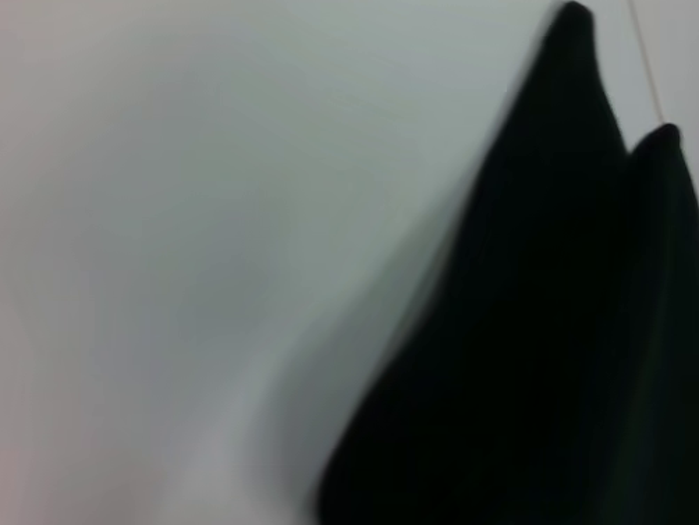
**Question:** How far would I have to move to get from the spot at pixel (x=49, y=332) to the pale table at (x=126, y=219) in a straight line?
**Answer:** It's about 0.9 inches.

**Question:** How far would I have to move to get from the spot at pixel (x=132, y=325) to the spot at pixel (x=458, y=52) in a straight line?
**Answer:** It's about 5.1 inches.

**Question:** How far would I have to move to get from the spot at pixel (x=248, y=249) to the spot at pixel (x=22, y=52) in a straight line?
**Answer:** It's about 2.3 inches.

